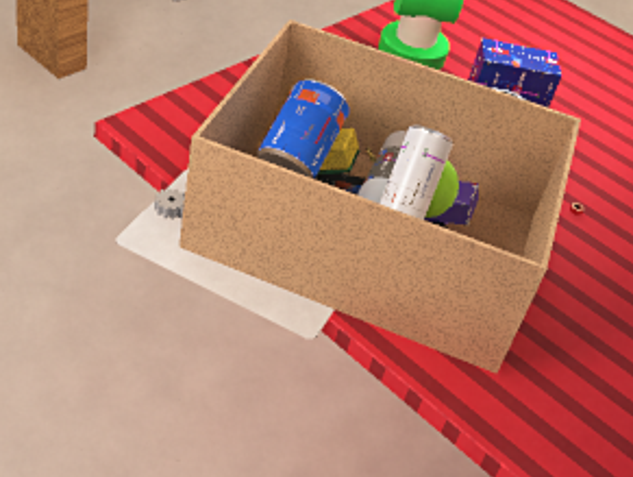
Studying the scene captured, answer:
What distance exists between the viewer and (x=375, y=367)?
105.9 cm

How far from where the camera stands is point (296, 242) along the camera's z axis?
1.047 m

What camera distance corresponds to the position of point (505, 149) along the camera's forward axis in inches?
48.21

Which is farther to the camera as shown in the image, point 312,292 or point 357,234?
point 312,292

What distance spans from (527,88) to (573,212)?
0.782ft

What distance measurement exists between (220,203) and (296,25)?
1.003 feet

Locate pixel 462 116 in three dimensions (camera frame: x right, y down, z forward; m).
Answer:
(0.193, -0.161, 1.216)

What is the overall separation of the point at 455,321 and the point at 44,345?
1136 millimetres

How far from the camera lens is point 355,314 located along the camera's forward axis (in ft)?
3.561

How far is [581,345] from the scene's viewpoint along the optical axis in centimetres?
112.3

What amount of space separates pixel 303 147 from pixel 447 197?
179 millimetres

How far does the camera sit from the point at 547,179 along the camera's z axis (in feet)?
4.043

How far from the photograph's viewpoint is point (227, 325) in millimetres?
2037

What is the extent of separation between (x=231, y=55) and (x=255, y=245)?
1.832 meters

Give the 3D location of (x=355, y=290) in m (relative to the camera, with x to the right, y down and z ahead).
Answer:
(0.045, 0.059, 1.061)

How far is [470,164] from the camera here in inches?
49.54

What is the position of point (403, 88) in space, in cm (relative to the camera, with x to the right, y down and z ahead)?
(11.6, -19.9, 121.9)

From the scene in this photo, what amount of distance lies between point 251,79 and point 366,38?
47.6 centimetres

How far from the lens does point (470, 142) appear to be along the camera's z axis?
123.7 cm
